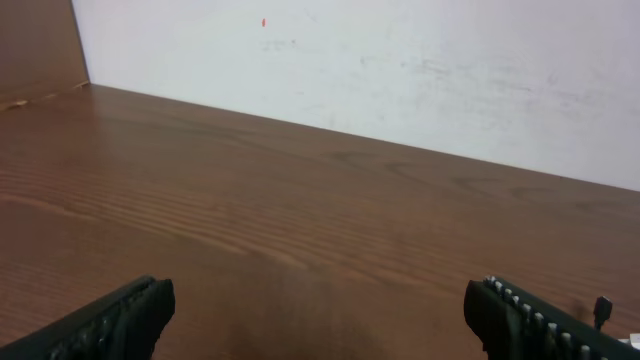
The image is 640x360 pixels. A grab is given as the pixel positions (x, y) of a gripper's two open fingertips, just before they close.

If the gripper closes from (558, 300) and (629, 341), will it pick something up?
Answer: Yes

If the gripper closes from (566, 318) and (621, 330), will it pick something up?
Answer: Yes

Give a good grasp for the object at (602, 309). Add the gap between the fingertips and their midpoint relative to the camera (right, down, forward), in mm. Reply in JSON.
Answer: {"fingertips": [[571, 311], [613, 333]], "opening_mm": 33, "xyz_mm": [255, 134, 304]}

